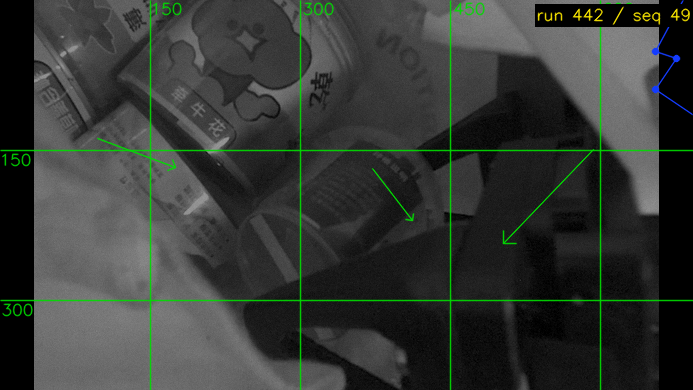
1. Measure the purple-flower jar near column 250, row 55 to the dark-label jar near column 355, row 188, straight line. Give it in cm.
~6.5 cm.
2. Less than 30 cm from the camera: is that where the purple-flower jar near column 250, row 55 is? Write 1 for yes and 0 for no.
1
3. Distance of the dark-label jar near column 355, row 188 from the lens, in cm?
~15.2 cm.
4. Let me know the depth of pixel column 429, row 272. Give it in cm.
~8.4 cm.
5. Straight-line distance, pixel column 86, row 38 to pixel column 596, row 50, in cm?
~17.2 cm.
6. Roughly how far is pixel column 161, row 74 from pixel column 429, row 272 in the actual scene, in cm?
~12.9 cm.
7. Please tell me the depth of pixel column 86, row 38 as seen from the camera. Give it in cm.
~15.8 cm.
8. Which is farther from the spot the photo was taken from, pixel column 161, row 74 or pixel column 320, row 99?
Pixel column 320, row 99.
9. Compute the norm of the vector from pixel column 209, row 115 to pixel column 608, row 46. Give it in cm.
~12.4 cm.
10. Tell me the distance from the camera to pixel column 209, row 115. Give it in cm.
~15.8 cm.
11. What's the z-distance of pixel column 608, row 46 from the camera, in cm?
~9.3 cm.
